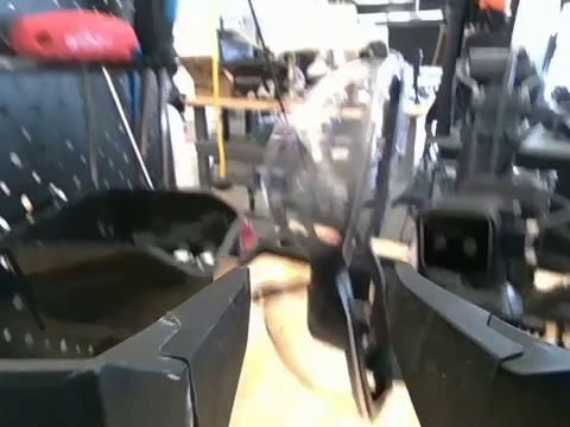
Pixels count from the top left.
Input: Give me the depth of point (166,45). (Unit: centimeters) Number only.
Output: 33
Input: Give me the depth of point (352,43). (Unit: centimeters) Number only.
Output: 201
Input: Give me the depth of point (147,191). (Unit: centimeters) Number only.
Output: 28
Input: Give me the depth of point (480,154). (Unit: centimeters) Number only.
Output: 37
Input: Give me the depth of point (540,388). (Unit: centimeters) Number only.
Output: 5
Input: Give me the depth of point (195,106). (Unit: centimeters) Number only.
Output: 281
